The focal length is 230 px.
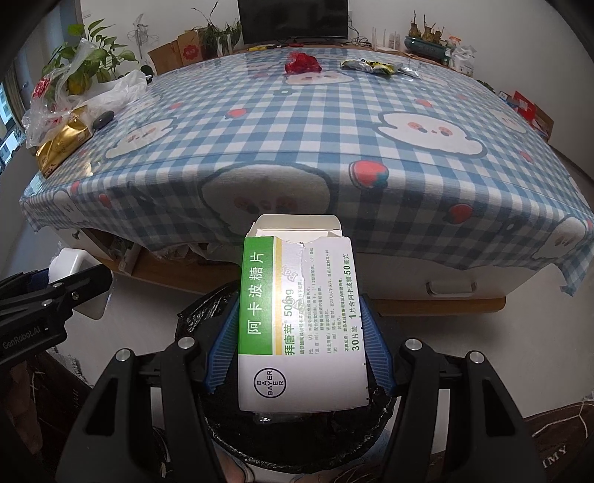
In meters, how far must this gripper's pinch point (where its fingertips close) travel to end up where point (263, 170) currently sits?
0.091

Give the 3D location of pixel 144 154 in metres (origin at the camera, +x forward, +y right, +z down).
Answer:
(0.180, -0.161, -0.089)

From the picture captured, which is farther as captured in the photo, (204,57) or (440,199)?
(204,57)

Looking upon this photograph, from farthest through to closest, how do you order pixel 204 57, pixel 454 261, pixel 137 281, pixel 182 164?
pixel 204 57 > pixel 137 281 > pixel 454 261 > pixel 182 164

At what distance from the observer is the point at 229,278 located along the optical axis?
0.427 metres

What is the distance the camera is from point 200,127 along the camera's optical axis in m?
0.194

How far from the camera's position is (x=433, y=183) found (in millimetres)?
135

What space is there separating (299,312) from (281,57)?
21.02 inches

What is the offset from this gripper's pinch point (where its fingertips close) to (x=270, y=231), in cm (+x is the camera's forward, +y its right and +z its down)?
(0.3, -2.0, -4.3)

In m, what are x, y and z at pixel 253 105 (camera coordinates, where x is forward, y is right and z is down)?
(0.213, -0.054, -0.148)

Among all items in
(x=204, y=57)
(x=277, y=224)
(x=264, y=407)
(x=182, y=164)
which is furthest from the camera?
(x=204, y=57)

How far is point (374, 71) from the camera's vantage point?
28.3 cm

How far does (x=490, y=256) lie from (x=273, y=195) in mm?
222

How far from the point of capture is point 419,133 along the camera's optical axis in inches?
6.78

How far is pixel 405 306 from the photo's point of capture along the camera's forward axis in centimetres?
37.5

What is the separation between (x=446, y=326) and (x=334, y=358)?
22.43 inches

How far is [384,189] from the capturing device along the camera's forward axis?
142mm

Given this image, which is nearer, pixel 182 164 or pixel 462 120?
pixel 182 164

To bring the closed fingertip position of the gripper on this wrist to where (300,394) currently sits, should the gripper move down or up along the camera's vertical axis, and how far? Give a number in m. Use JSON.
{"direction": "down", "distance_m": 0.031}

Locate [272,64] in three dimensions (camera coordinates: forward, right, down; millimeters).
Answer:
(340, -59, -339)

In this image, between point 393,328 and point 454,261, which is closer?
point 393,328

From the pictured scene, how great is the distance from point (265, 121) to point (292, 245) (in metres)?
0.132

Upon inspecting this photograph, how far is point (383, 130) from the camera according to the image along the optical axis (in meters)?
0.172

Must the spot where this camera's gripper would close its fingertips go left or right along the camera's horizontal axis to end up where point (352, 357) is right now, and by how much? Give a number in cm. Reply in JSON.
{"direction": "right", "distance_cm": 2.2}

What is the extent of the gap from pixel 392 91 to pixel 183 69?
2.097ft

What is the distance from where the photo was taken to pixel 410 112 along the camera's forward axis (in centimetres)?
19.8

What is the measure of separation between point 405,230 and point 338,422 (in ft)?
0.930
